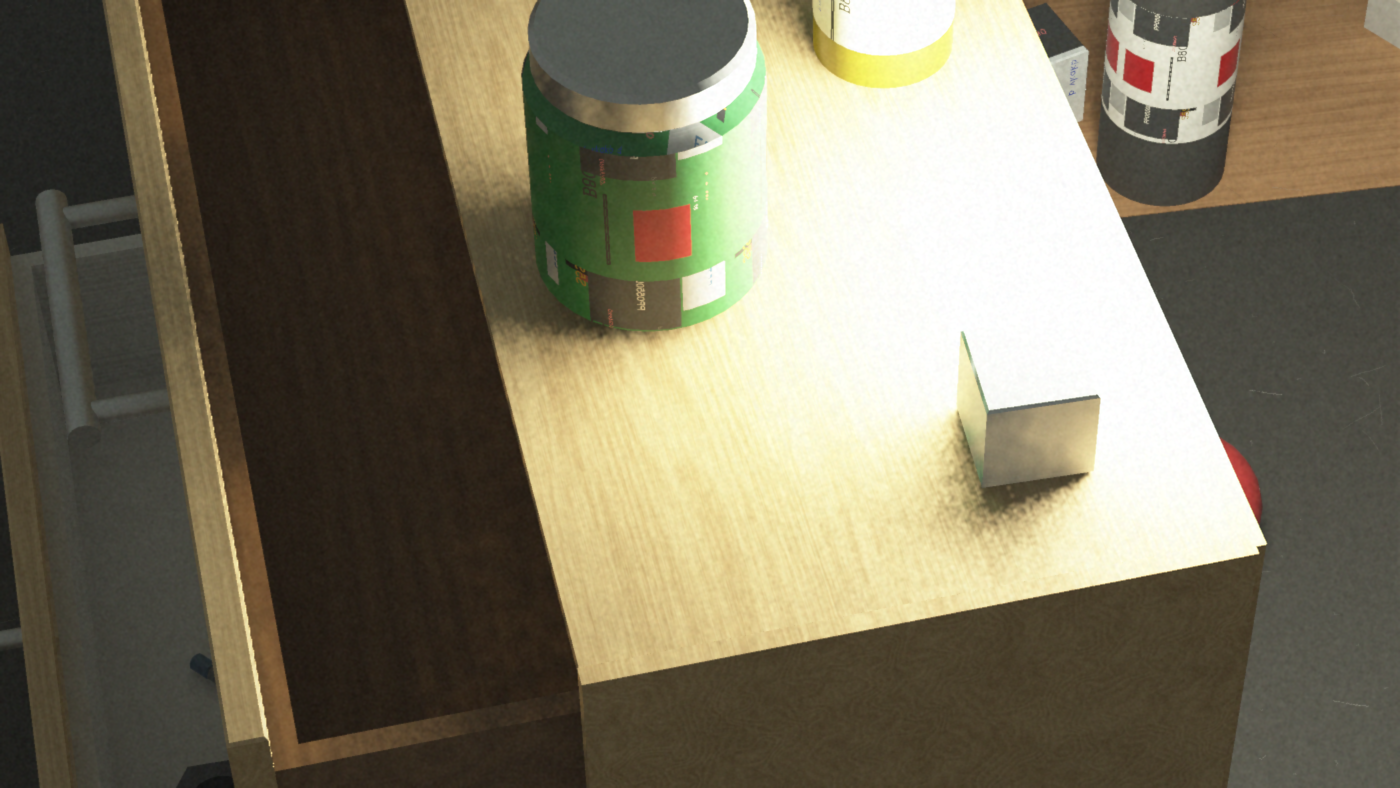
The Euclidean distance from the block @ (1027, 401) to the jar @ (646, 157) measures 13.2 cm.
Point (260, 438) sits 116.1 cm from the camera.
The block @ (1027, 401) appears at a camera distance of 97.5 cm.
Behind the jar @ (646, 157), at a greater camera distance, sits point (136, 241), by 44.3 cm.
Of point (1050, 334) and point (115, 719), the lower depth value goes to point (1050, 334).
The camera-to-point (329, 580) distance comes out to 111.7 cm.
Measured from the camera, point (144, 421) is 146.2 cm away.
